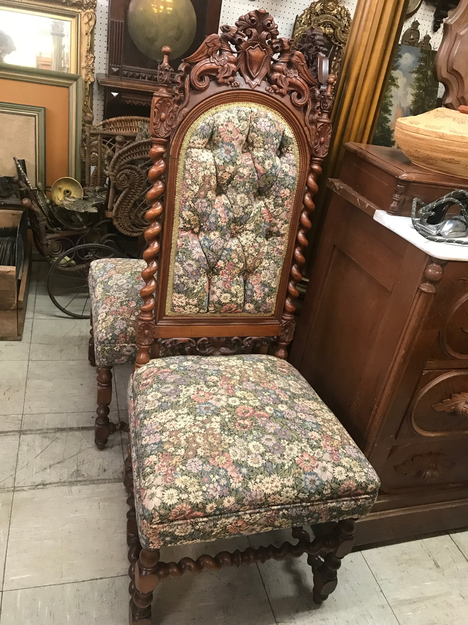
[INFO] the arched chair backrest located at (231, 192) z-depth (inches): 61.1
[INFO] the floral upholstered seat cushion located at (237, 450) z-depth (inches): 55.4
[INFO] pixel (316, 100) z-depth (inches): 60.9
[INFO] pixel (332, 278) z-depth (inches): 69.1
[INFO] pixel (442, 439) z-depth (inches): 66.8
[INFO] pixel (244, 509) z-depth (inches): 53.8
